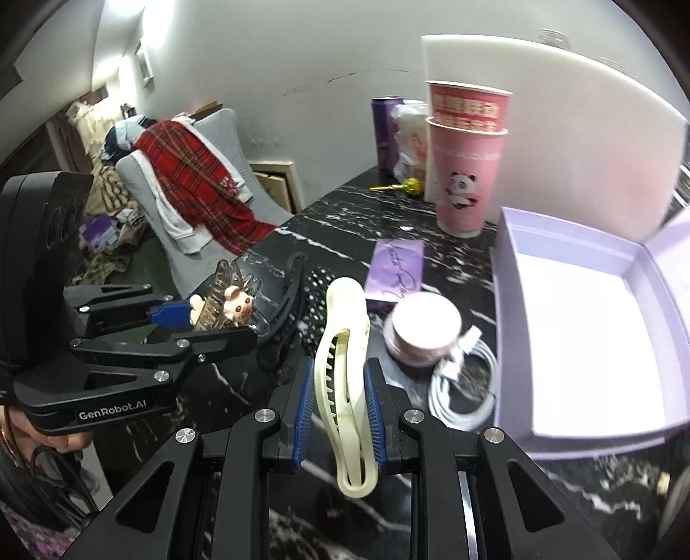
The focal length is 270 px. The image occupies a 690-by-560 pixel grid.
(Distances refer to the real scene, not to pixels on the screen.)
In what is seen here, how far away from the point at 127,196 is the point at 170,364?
6.897ft

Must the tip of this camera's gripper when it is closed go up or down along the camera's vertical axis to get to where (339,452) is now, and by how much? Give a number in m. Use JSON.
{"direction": "down", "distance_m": 0.038}

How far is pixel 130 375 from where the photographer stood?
3.22 inches

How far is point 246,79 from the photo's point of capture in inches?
26.57

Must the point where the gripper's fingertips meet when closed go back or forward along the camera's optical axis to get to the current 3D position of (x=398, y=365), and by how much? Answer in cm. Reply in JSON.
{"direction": "forward", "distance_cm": 6.7}

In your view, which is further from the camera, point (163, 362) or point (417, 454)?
point (163, 362)

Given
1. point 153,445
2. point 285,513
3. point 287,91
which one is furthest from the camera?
point 287,91

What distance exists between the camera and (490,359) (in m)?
0.18

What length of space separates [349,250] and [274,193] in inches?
31.15

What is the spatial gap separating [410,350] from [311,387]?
9.7 cm

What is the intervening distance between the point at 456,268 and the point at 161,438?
33.0cm

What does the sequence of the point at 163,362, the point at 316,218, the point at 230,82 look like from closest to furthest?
the point at 163,362 < the point at 316,218 < the point at 230,82

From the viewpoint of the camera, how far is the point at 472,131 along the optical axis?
0.19 m

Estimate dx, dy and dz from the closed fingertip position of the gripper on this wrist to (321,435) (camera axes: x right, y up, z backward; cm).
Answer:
(-1.4, -6.3, -3.8)

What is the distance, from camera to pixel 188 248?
70.5cm

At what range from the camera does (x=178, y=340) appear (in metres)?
0.12

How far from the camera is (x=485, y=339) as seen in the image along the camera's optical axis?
0.20 m

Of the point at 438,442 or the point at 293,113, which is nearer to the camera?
the point at 438,442

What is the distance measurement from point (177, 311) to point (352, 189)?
35.1 centimetres

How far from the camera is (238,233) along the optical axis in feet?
2.70

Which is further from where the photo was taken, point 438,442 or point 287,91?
point 287,91

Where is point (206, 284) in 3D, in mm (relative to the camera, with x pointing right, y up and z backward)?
(-161, 12, -292)

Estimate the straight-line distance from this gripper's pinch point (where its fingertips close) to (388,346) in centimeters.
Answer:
8.4

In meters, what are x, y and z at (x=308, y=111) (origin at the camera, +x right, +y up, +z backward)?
(-0.092, 0.542, -0.651)

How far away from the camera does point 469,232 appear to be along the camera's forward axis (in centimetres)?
28.2

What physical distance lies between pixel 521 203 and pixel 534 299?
12.8cm

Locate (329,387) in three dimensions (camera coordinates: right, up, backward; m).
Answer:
(-0.005, -0.043, -0.115)
